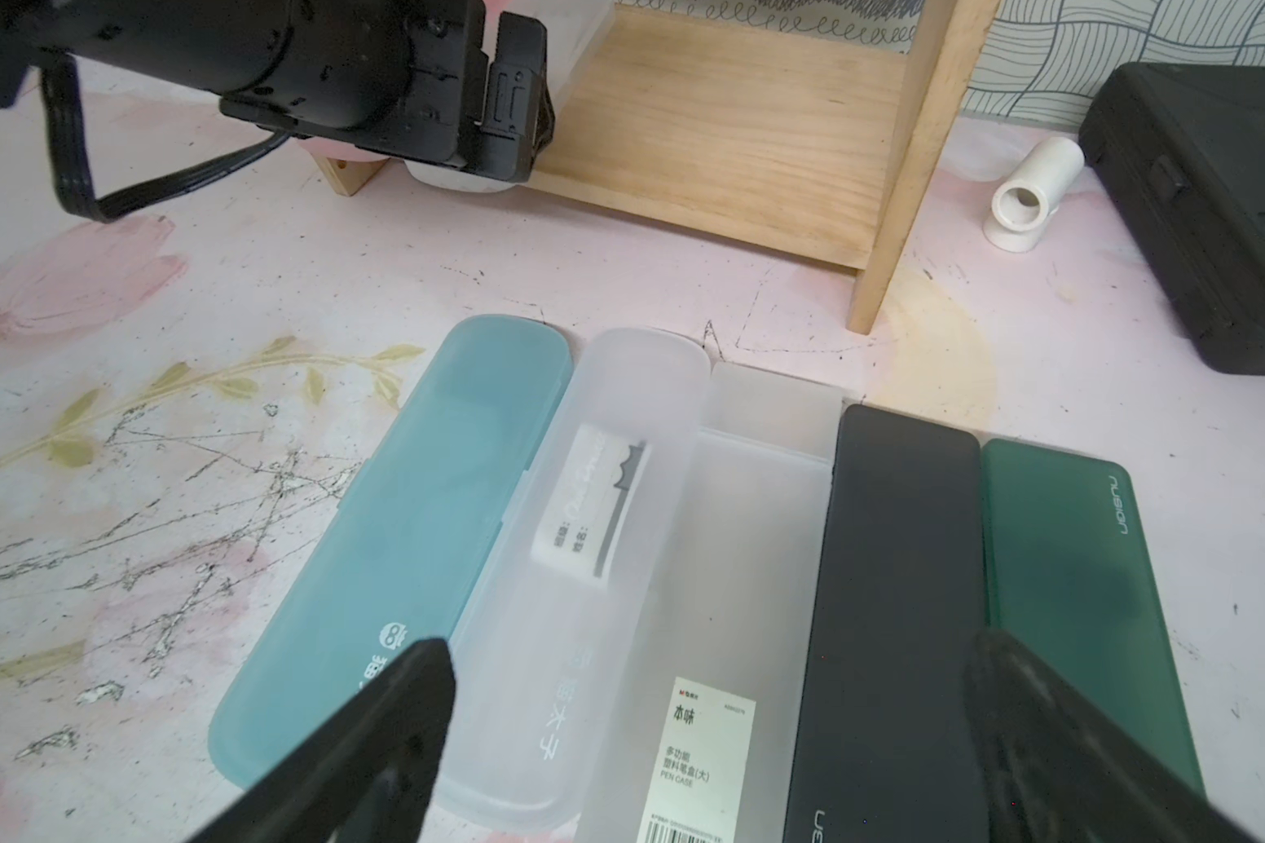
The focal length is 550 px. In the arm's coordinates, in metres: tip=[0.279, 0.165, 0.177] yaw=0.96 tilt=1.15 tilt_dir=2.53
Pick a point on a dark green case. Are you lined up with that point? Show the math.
Dark green case: at (1072, 583)
Spot straight below the gripper: (698, 753)
Offset right in the picture ~ 0.163 m
Offset up in the picture ~ 0.059 m
Picture right, in the arm's axes = (cos(yaw), sin(yaw)) = (cos(0.96), sin(0.96)) = (0.574, 0.819)
Picture up, in the arm's axes = (-sin(yaw), cos(yaw)) = (-0.819, 0.574)
Move = offset right * picture right + offset up * picture up = 0.163 * (0.574, 0.819) + 0.059 * (-0.819, 0.574) = (0.045, 0.167) m
Target = tip + move = (0.279, 0.165) + (0.045, 0.167) = (0.324, 0.332) m
Distance to move = sqrt(0.045**2 + 0.167**2) = 0.173 m
Lined up (within 0.02 m)? 0.173 >= 0.02, so no
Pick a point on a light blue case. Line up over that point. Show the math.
Light blue case: at (387, 580)
Spot straight below the gripper: (698, 753)
Offset right in the picture ~ -0.141 m
Offset up in the picture ~ 0.059 m
Picture right, in the arm's axes = (cos(yaw), sin(yaw)) = (cos(0.96), sin(0.96)) = (0.574, 0.819)
Picture up, in the arm's axes = (-sin(yaw), cos(yaw)) = (-0.819, 0.574)
Move = offset right * picture right + offset up * picture up = -0.141 * (0.574, 0.819) + 0.059 * (-0.819, 0.574) = (-0.129, -0.082) m
Target = tip + move = (0.279, 0.165) + (-0.129, -0.082) = (0.150, 0.083) m
Distance to move = sqrt((-0.129)**2 + (-0.082)**2) = 0.153 m
Already lined up (within 0.02 m)? 0.153 >= 0.02, so no
